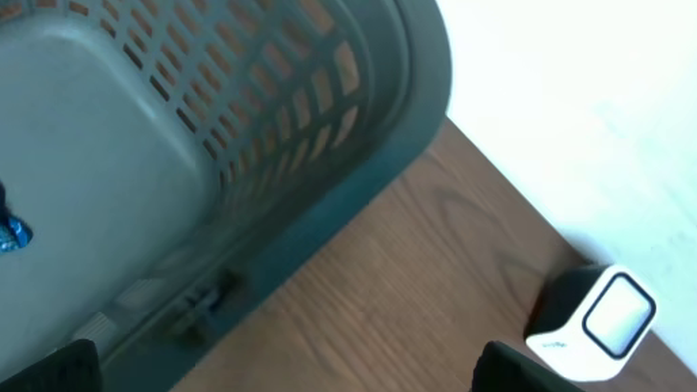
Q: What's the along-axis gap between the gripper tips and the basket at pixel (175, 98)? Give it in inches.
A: 12.0
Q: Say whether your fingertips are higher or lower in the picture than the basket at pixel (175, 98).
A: Lower
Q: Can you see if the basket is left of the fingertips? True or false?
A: True
